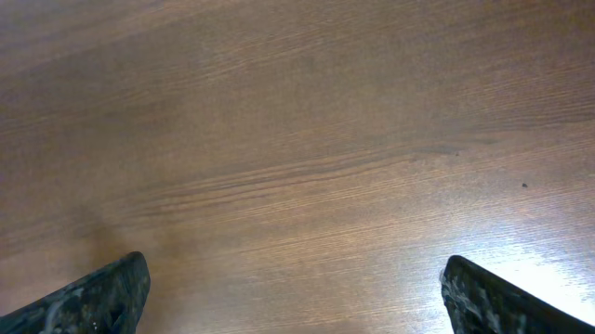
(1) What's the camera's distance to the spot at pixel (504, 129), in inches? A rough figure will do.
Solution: 14
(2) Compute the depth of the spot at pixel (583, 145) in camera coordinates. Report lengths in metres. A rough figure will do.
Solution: 0.35
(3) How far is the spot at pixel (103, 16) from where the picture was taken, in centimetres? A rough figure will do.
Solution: 45
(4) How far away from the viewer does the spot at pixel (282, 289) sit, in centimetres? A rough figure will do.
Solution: 39
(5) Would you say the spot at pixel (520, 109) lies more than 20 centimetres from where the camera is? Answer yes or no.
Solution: Yes
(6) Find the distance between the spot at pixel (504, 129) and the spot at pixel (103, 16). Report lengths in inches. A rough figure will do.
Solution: 23
